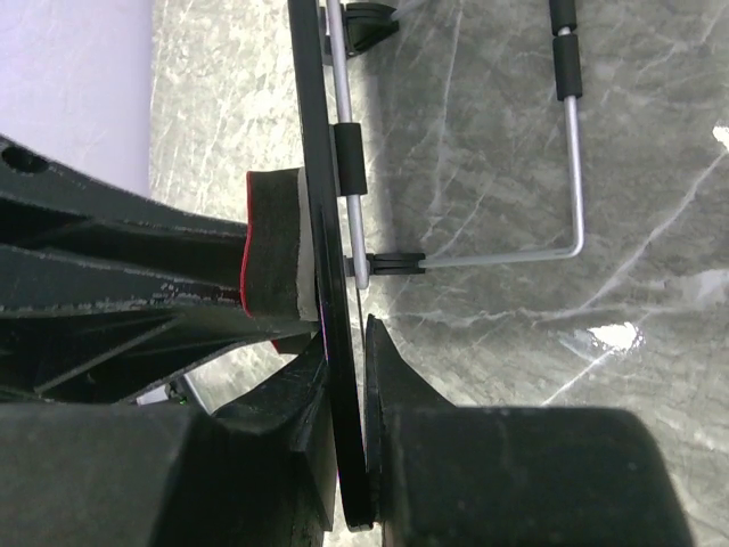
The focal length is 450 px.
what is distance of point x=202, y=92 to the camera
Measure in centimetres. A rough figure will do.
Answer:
52 centimetres.
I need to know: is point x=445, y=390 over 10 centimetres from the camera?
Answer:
Yes.
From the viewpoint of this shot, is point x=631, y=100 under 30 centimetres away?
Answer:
Yes.
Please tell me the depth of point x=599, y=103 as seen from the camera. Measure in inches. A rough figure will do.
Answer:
7 inches.
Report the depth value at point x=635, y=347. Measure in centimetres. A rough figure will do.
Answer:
19 centimetres.
